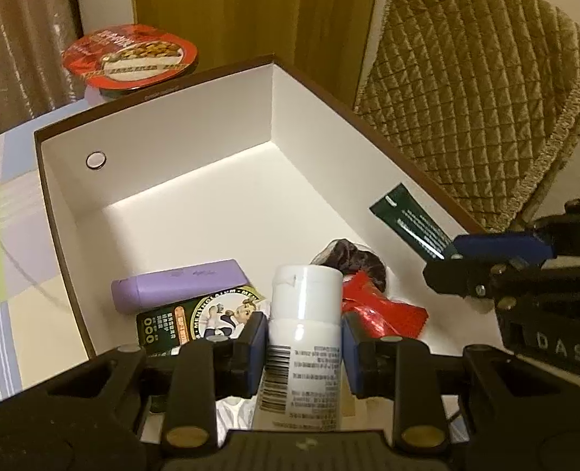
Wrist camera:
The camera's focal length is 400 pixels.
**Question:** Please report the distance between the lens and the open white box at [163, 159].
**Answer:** 39.1 cm

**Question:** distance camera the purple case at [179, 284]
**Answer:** 31.8 cm

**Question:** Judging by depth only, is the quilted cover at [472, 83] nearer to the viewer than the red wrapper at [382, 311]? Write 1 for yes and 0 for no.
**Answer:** 0

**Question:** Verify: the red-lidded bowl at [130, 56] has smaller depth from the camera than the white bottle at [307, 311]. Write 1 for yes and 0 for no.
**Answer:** 0

